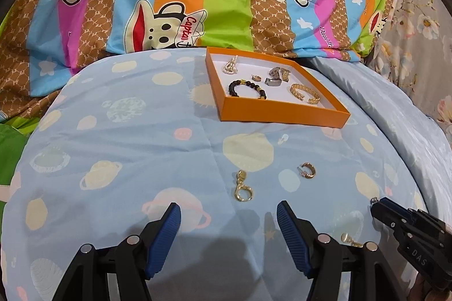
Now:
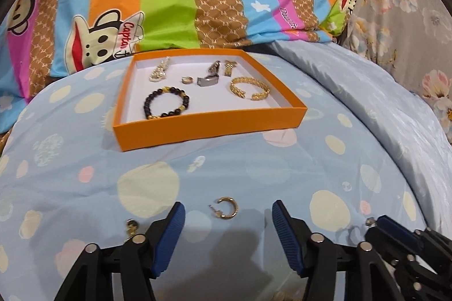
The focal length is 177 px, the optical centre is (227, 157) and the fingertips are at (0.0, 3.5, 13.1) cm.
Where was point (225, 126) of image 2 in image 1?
[298, 116]
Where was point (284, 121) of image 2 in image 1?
[334, 121]
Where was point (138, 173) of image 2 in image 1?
[241, 138]
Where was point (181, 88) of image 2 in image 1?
[255, 83]
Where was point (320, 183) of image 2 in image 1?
[359, 168]
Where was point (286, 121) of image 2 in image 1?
[335, 121]
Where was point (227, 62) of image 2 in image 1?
[283, 69]
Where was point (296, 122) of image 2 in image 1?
[341, 124]
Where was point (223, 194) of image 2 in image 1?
[304, 161]
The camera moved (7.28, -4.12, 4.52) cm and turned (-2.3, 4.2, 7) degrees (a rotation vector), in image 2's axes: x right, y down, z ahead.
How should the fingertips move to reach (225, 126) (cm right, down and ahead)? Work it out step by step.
Match in image 1: (298, 116)
Lens distortion: too large to triangulate
Depth by eye: about 16.9 cm
Right of the camera = (x - centre x) * depth / focal length = (225 - 227) * 16.9 / 177 = -0.2 cm
Down from the camera = (y - centre y) * depth / focal length = (126 - 157) * 16.9 / 177 = -3.0 cm
Offset = (right, down, depth) - fingertips = (-0.2, -3.0, 16.9) - (0.0, 3.5, 13.1) = (-0.2, -6.5, 3.8) cm
Would closing now pinch that exact spot? no
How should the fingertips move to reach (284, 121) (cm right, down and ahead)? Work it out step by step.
Match in image 1: (334, 121)
Lens distortion: too large to triangulate
Depth by eye: about 19.3 cm
Right of the camera: about 6.6 cm
Down from the camera: about -4.2 cm
Offset = (right, down, depth) - fingertips = (6.6, -4.2, 19.3) - (0.0, 3.5, 13.1) = (6.6, -7.7, 6.2) cm
Would closing now pinch that exact spot? no
